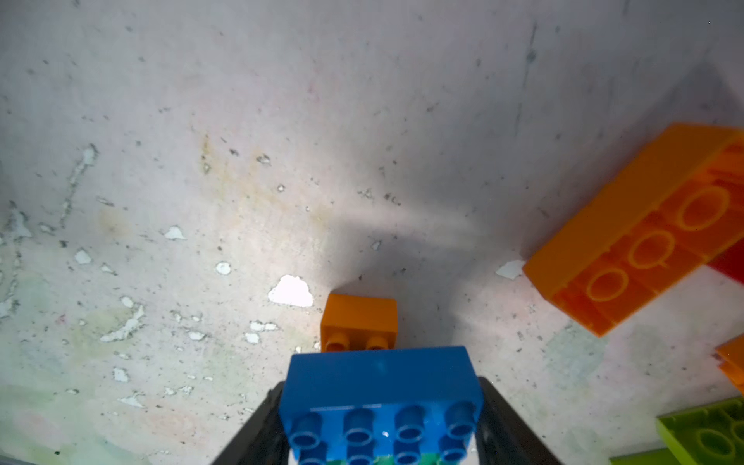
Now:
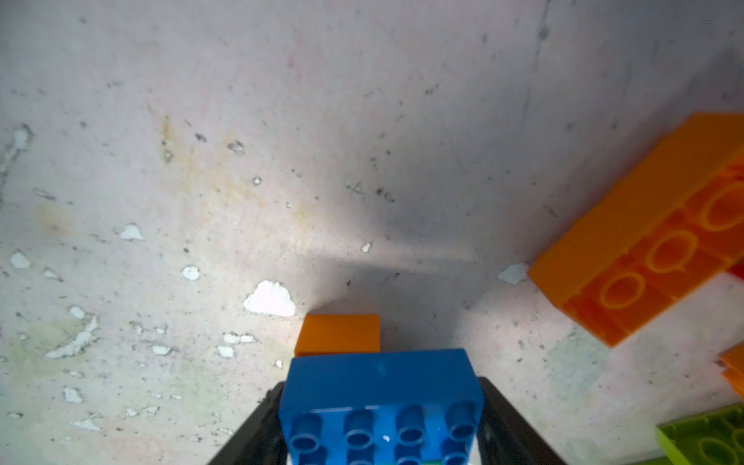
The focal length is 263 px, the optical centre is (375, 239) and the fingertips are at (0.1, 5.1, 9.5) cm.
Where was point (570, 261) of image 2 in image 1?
[560, 257]
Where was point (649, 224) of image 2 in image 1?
[629, 223]
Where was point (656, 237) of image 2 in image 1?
[636, 236]
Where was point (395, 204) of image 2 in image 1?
[401, 207]
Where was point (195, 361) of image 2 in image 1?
[225, 346]
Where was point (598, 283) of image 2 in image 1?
[584, 277]
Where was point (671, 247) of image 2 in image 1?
[651, 245]
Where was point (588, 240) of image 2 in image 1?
[577, 238]
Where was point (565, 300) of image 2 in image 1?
[554, 292]
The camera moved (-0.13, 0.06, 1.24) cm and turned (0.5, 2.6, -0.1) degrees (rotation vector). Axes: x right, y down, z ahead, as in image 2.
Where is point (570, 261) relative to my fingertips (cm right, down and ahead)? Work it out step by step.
Same point in image 1: (560, 257)
Lens distortion: small
With the camera's turn undone = (560, 257) rotated by (-0.5, -2.6, 0.1) degrees = (543, 259)
Disparity in x = 543 − 570 = -27 px
Pixels from centre = 543 − 375 = 168 px
Depth = (focal length × move right − pixels from centre × move ahead) / disparity = (263 × (-0.13) − 168 × 1.24) / (-27) = (-34.19 − 208.32) / (-27) = -242.51 / (-27) = 9.0 cm
Right of the camera = (x − centre x) × depth / focal length = (570 − 375) × 9.0 / 263 = 6.7 cm
Down from the camera = (y − centre y) × depth / focal length = (261 − 239) × 9.0 / 263 = 0.8 cm
From the fingertips = (right, down, depth) − fingertips = (6.7, 0.8, 9.0) − (0.1, 5.1, 9.5) = (6.6, -4.3, -0.5) cm
Between the fingers? no
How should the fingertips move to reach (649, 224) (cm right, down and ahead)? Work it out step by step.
Same point in image 1: (629, 223)
Lens distortion: small
With the camera's turn undone = (629, 223) rotated by (-0.5, -2.6, 0.1) degrees = (607, 226)
Disparity in x = 607 − 649 = -42 px
Pixels from centre = 607 − 375 = 232 px
Depth = (focal length × move right − pixels from centre × move ahead) / disparity = (263 × (-0.13) − 232 × 1.24) / (-42) = (-34.19 − 287.68) / (-42) = -321.87 / (-42) = 7.7 cm
Right of the camera = (x − centre x) × depth / focal length = (649 − 375) × 7.7 / 263 = 8.0 cm
Down from the camera = (y − centre y) × depth / focal length = (224 − 239) × 7.7 / 263 = -0.4 cm
From the fingertips = (right, down, depth) − fingertips = (8.0, -0.4, 7.7) − (0.1, 5.1, 9.5) = (7.9, -5.5, -1.8) cm
Between the fingers? no
